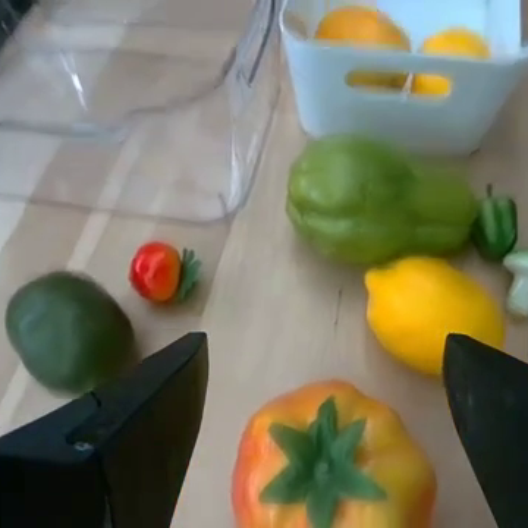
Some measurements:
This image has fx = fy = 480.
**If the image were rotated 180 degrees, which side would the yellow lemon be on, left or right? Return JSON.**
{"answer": "left"}

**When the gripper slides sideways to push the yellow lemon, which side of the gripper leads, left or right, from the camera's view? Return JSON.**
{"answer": "right"}

